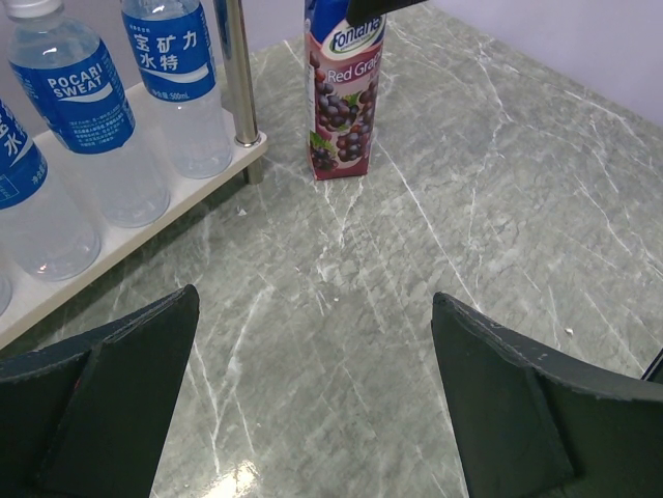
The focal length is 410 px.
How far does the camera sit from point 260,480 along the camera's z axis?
33.1 cm

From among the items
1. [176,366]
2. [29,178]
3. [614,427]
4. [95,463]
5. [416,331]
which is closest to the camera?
[614,427]

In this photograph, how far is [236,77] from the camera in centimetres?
39.3

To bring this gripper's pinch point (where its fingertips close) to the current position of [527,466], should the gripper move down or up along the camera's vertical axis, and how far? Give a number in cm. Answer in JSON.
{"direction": "down", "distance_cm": 2.3}

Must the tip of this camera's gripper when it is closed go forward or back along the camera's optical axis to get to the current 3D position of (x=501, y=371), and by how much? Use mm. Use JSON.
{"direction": "back", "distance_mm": 61}

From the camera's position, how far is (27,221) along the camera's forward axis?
0.30 meters

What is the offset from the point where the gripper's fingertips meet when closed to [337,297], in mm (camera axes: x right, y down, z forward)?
(13, 30, 281)

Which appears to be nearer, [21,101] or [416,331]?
[416,331]

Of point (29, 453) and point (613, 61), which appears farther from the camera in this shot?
point (613, 61)

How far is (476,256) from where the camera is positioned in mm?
468

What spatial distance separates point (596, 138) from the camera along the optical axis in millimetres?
602

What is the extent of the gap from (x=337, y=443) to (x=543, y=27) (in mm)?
762

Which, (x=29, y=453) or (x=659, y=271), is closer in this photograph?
(x=29, y=453)

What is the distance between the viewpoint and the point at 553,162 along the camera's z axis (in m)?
0.57

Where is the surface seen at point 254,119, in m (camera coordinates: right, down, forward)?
(-0.083, -0.145, 0.445)

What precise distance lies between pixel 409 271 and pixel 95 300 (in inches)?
13.15

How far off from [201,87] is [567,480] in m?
0.37

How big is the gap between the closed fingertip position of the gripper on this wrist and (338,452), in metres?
0.25

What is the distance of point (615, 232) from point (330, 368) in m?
0.40

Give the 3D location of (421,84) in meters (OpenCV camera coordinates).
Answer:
(0.148, -0.272, 0.657)

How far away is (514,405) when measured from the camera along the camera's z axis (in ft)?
0.27

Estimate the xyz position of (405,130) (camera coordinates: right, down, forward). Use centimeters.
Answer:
(11.0, -17.7, 59.1)

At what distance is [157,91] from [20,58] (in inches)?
4.01

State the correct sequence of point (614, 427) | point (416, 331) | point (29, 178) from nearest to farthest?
point (614, 427)
point (29, 178)
point (416, 331)

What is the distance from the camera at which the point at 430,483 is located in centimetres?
33.6

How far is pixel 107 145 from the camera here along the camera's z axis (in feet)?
1.02

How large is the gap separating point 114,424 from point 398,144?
53.4 centimetres
